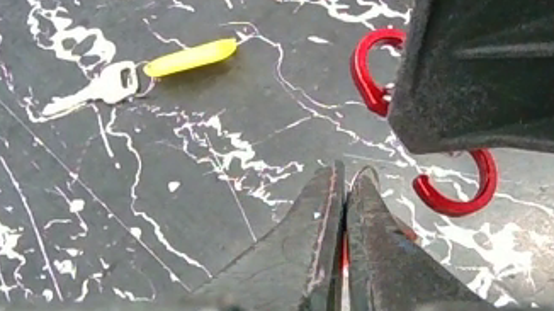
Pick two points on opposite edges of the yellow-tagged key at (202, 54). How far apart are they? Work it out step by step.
Physical span ≈ 4.9 cm
Edge pixels: (145, 71), (236, 45)
Span in pixels = √((236 − 145)² + (71 − 45)²) = 95 px
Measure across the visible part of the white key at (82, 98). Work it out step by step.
Physical span ≈ 5.4 cm
Edge pixels: (44, 118), (137, 72)
Span in pixels = √((137 − 44)² + (118 − 72)²) = 104 px
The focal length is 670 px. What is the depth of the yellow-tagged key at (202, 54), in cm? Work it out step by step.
Distance = focal length × physical span / span in pixels = 670 × 4.9 / 95 = 34.6 cm
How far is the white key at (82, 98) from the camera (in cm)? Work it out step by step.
Distance = focal length × physical span / span in pixels = 670 × 5.4 / 104 = 34.8 cm
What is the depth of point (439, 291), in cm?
8.3
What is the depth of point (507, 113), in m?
0.132
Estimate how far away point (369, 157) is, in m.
0.306
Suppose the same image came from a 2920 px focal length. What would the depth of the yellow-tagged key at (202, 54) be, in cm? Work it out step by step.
Distance = focal length × physical span / span in pixels = 2920 × 4.9 / 95 = 150.6 cm
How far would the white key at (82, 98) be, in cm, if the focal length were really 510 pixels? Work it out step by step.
Distance = focal length × physical span / span in pixels = 510 × 5.4 / 104 = 26.5 cm
